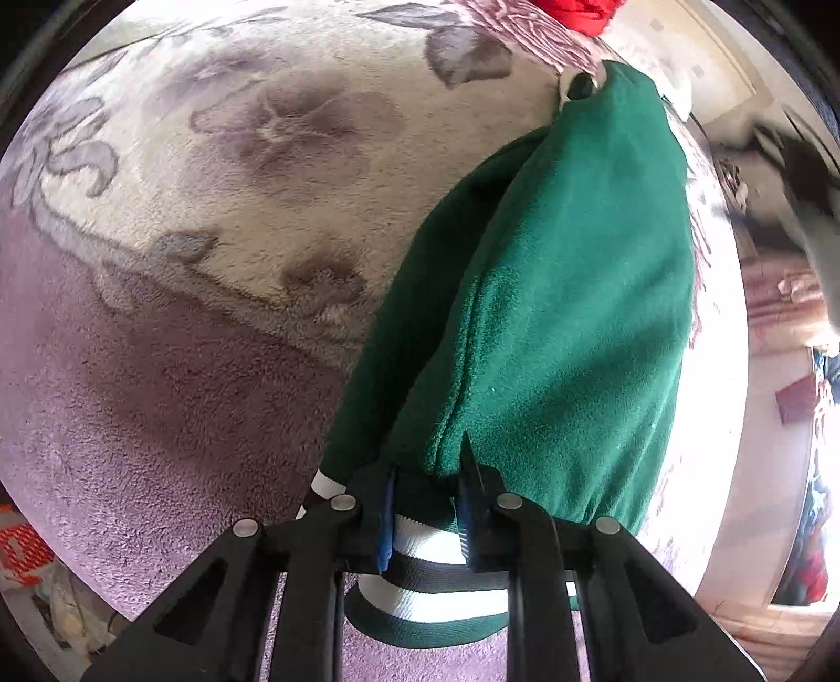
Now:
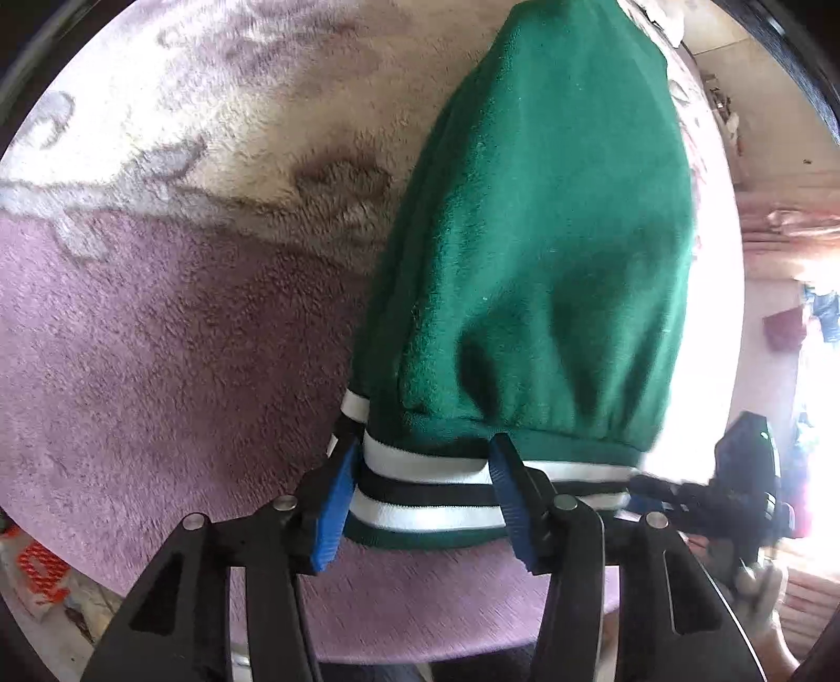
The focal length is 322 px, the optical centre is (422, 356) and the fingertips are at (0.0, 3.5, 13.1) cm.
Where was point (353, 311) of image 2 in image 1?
[323, 398]
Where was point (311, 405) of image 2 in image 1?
[279, 470]
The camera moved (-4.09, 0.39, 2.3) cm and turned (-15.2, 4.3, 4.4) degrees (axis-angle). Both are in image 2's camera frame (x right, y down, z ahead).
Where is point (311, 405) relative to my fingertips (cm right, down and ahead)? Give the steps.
Same point in image 1: (279, 470)
Lens distortion: too large to triangulate
Depth ~ 16.1 cm
Right of the camera ~ -5.8 cm
Down from the camera ~ 2.6 cm
From the fingertips = (right, down, depth) - fingertips = (-5.8, 2.6, 16.1) - (0.0, 3.5, 13.1) = (-5.8, -0.9, 3.0) cm
Between the fingers? no
